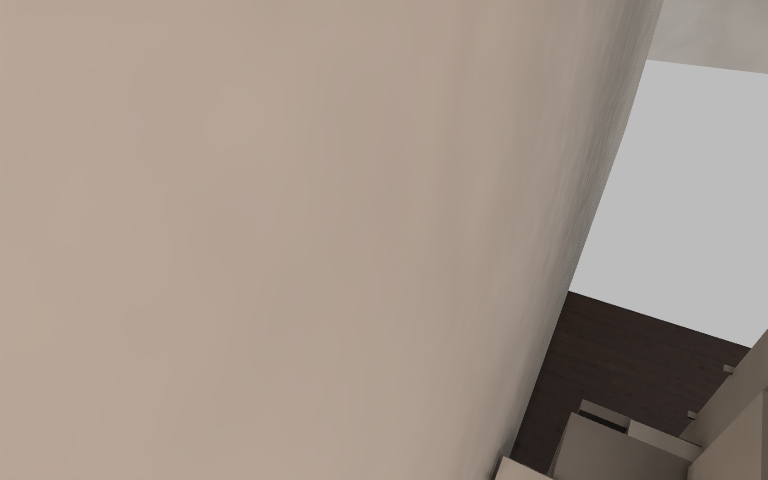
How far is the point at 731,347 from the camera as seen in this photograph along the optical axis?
90.50 inches

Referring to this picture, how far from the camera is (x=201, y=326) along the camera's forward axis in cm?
13.5

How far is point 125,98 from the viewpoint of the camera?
9.6 cm

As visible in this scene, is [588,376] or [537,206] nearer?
[537,206]

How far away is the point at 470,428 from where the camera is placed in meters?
0.696

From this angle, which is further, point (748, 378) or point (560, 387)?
point (560, 387)

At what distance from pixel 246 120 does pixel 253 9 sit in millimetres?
27

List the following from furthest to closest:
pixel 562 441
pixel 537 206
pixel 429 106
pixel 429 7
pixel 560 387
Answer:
pixel 560 387 → pixel 562 441 → pixel 537 206 → pixel 429 106 → pixel 429 7

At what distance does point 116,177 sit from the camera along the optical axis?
0.327ft

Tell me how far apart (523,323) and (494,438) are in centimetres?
34.1

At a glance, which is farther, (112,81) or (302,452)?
(302,452)

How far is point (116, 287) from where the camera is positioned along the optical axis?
10.7cm

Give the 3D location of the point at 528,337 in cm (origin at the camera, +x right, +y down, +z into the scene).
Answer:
(34.7, 23.4, 115.0)

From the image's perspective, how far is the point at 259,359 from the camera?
16.5 centimetres

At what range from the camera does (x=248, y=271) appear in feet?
0.480

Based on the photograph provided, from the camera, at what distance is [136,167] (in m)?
0.103

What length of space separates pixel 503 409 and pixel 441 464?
0.596 m

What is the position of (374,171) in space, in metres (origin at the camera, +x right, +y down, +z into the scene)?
(-0.004, -0.029, 0.201)

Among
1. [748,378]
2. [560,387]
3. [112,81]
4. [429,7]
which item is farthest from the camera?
[560,387]

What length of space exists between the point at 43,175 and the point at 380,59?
0.124 meters

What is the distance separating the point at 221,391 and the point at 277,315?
0.030 metres

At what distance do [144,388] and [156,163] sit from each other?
0.192ft

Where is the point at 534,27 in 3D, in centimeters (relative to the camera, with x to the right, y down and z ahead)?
(11.5, -16.3, 36.7)
